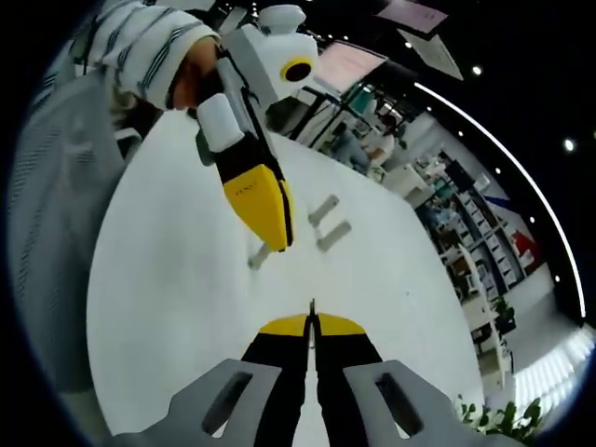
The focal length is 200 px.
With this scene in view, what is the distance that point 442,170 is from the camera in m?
3.383

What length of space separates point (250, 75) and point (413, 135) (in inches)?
245.99

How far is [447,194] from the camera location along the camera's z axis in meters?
3.129

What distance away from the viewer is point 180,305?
15.4cm

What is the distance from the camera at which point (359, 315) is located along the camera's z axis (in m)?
0.293

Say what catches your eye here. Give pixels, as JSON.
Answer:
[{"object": "cotter pin", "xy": [312, 305]}]

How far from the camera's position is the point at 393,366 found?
0.051 metres

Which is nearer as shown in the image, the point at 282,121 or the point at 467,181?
the point at 282,121

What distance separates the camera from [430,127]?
4447mm

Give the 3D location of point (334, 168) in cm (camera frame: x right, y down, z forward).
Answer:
(8.7, -19.1, 60.9)

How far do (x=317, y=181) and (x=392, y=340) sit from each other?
39.4 centimetres

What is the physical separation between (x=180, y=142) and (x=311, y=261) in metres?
0.311

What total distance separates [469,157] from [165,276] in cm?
608.2

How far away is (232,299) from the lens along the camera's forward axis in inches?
7.68

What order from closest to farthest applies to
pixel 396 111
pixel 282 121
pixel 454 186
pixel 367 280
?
1. pixel 367 280
2. pixel 282 121
3. pixel 454 186
4. pixel 396 111

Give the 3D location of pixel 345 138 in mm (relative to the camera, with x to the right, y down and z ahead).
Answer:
(389, -927, 1876)

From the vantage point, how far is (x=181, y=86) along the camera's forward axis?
0.099m

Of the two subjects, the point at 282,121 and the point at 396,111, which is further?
the point at 396,111
